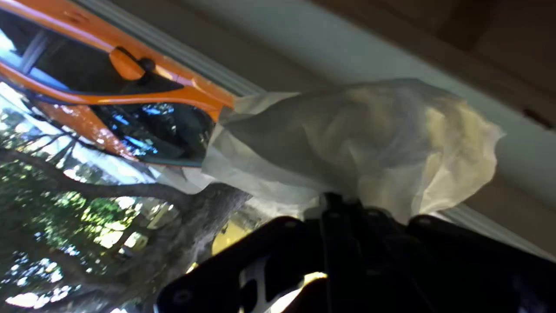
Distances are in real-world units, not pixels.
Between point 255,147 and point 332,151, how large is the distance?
3.6 centimetres

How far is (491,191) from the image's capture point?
0.983 ft

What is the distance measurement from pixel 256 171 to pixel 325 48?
0.205m

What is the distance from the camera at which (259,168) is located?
0.151 m

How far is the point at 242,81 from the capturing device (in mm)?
329

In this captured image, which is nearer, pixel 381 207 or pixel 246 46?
pixel 381 207

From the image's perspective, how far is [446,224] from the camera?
11.7cm

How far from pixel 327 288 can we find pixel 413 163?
0.084 meters

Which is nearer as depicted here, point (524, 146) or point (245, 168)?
point (245, 168)

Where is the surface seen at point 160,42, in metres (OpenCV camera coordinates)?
(-0.128, -0.124, 0.340)

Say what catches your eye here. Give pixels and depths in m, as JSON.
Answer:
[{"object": "paper towel", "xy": [355, 138], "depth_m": 0.144}]

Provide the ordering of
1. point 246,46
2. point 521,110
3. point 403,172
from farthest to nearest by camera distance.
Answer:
point 246,46 > point 521,110 > point 403,172

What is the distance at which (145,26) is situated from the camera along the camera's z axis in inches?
13.70

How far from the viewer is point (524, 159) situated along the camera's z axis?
11.10 inches

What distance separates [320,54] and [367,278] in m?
0.269

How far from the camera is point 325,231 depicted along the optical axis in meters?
0.113

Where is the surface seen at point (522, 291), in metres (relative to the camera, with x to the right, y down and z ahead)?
(0.068, 0.037, 0.090)

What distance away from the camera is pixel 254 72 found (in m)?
0.336
